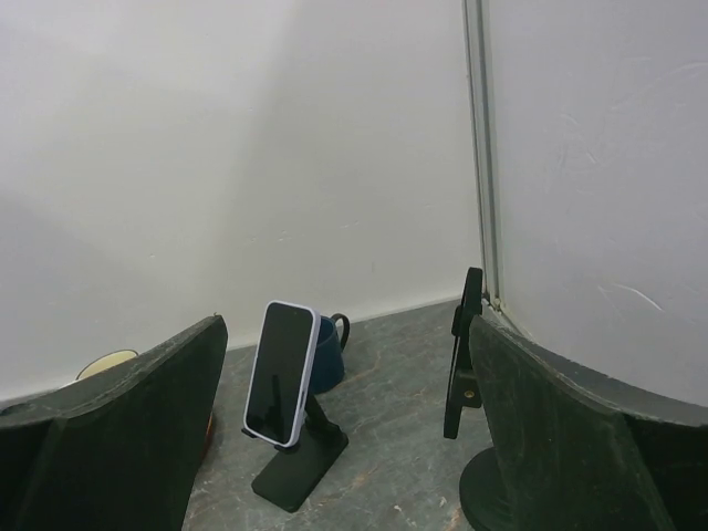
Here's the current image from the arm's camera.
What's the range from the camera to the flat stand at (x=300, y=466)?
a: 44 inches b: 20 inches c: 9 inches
b
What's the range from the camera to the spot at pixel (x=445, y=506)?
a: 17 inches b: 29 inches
a
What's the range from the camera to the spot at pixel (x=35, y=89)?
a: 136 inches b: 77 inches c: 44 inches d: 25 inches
d
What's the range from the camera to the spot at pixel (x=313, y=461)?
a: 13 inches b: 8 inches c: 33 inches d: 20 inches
d
